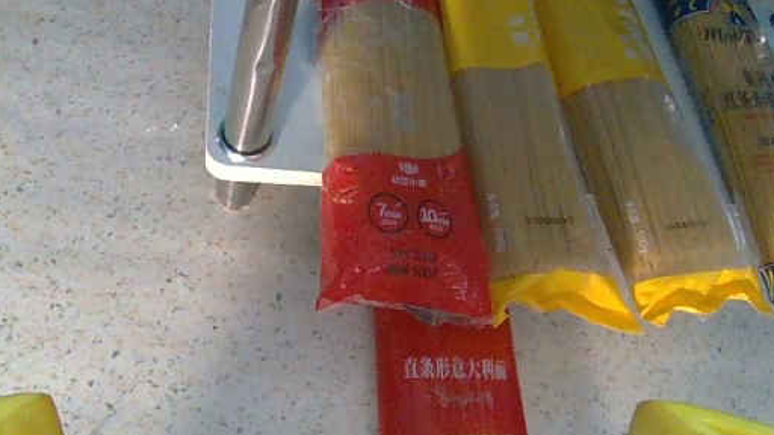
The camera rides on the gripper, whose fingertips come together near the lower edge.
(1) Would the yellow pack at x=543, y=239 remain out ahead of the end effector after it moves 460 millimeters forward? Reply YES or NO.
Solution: NO
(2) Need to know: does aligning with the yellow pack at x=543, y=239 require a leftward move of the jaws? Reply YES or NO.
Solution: NO
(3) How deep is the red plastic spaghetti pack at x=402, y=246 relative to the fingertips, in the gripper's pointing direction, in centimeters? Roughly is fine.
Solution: around 17 centimeters
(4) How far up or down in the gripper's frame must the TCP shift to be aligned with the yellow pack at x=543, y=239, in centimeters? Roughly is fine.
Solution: down: 7 centimeters
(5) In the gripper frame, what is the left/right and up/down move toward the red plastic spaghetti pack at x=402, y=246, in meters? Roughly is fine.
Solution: right: 0.03 meters and down: 0.07 meters
